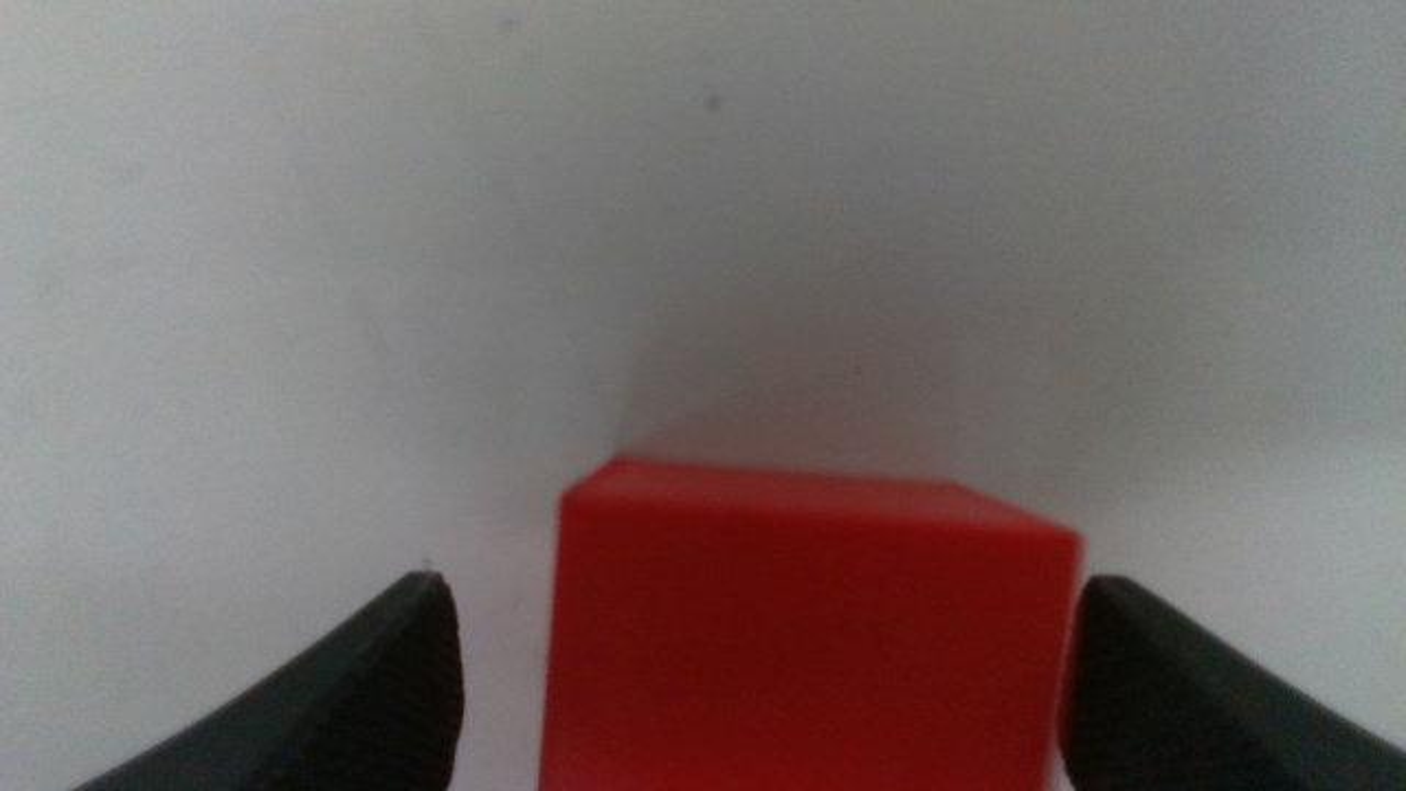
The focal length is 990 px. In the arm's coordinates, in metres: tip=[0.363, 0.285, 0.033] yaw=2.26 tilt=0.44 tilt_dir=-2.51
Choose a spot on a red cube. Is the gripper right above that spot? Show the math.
Red cube: pixel (813, 638)
Spot straight below the gripper: (749, 668)
Offset right in the image ≈ 0.006 m
Offset up in the image ≈ 0.006 m
Image right, in the arm's axes = (cos(yaw), sin(yaw)) = (cos(2.26), sin(2.26)) = (-0.636, 0.772)
Image up, in the arm's axes = (-sin(yaw), cos(yaw)) = (-0.772, -0.636)
Move = offset right × image right + offset up × image up = 0.006 × (-0.636, 0.772) + 0.006 × (-0.772, -0.636) = (-0.008, 0.001) m
Goal = tip + move = (0.363, 0.285) + (-0.008, 0.001) = (0.355, 0.286) m
Length of the move = √((-0.008)² + 0.001²) = 0.008 m
Lined up (within 0.02 m)? 0.008 < 0.02, so yes
